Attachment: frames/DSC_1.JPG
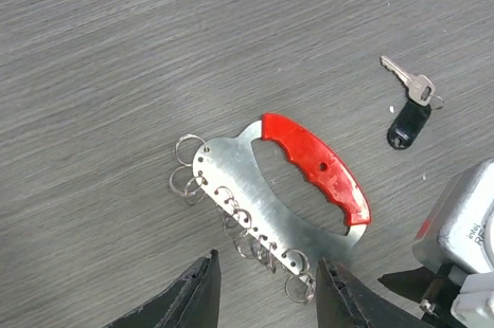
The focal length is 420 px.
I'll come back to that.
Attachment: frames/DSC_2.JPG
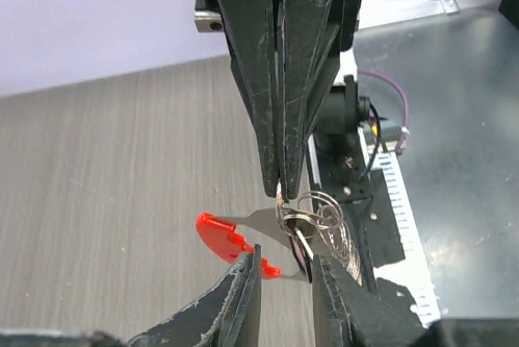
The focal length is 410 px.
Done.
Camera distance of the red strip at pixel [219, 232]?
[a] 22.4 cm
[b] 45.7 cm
a
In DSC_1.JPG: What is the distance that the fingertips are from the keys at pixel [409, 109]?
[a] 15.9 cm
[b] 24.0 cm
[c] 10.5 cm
b
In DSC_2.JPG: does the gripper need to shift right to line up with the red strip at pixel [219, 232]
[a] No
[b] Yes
a
